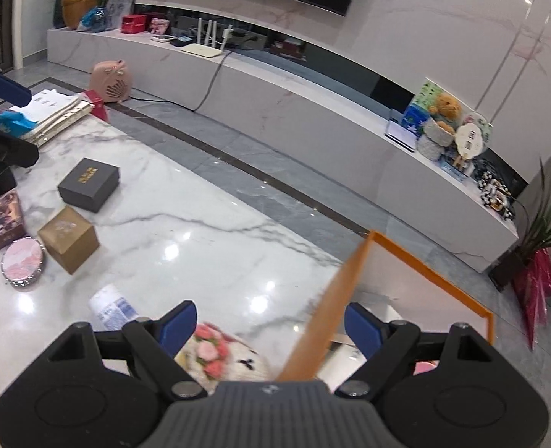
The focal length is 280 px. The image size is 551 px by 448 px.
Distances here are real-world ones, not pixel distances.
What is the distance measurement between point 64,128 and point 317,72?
1.36 meters

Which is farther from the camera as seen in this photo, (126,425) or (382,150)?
(382,150)

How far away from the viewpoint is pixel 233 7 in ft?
3.86

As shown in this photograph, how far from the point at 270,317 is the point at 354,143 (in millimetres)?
994

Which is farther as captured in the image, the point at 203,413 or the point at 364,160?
the point at 364,160

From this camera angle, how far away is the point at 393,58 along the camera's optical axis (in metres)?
1.06

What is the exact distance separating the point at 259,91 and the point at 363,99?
57.1 centimetres

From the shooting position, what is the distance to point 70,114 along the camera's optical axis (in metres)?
0.45

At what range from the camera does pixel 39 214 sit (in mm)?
321

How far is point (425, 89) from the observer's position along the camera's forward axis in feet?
3.50

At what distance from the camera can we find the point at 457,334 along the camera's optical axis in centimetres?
7.4

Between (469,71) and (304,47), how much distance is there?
2.910 ft

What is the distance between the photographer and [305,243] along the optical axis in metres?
0.44

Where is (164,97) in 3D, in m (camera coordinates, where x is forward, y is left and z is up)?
(1.379, 0.602, 0.699)

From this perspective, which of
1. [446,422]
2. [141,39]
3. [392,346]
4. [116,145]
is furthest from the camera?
[141,39]

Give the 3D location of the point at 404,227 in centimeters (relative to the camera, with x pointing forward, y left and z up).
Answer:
(124.4, -60.1, -1.0)

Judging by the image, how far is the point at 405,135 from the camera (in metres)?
1.16

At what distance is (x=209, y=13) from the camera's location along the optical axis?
1.24 m

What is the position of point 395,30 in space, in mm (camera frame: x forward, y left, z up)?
(972, -529, 868)

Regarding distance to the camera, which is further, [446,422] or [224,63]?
[224,63]

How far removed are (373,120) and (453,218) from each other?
57.4 centimetres

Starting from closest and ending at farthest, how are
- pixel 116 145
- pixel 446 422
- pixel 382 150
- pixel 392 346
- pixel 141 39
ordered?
1. pixel 446 422
2. pixel 392 346
3. pixel 116 145
4. pixel 382 150
5. pixel 141 39

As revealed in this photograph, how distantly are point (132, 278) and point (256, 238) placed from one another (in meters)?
0.18
